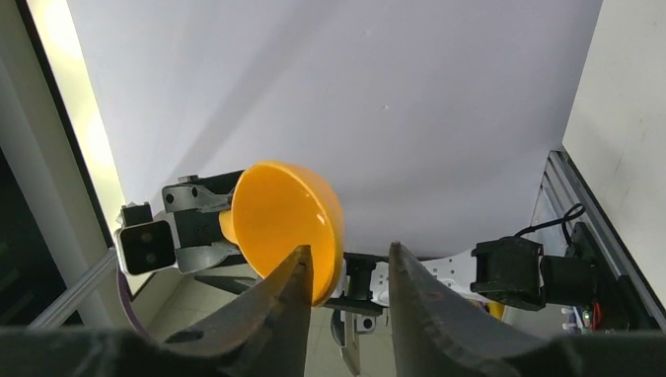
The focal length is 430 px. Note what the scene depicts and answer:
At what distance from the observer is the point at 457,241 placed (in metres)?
0.918

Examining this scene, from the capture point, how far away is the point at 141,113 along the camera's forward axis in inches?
35.43

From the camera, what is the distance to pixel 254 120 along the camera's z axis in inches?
33.76

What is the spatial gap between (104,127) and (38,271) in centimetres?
162.0

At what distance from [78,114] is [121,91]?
1.182 metres

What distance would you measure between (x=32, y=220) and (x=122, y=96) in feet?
5.200

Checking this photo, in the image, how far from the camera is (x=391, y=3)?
696mm

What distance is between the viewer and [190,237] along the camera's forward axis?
364 millimetres

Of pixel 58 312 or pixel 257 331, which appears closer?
pixel 257 331

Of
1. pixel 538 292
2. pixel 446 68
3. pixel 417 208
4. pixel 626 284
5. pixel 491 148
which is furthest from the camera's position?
pixel 417 208

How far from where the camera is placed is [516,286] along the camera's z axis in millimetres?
500

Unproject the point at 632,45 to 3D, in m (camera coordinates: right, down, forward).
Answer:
(0.360, -0.171, 0.493)

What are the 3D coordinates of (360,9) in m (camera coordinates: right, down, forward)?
(0.047, -0.296, 0.711)

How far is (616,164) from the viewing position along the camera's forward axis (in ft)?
1.663

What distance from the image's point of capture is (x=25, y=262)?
2060 millimetres

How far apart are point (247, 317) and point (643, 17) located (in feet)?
1.928

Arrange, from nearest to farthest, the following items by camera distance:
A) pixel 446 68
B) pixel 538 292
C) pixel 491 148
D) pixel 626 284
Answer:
pixel 626 284 → pixel 538 292 → pixel 446 68 → pixel 491 148

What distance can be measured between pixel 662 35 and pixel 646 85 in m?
0.052

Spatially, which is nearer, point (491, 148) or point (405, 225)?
point (491, 148)

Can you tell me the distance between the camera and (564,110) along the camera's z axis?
722 millimetres

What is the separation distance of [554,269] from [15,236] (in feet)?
7.507

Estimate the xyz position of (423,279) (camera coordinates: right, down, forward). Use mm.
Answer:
(22, 22, 103)

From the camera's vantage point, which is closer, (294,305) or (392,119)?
(294,305)
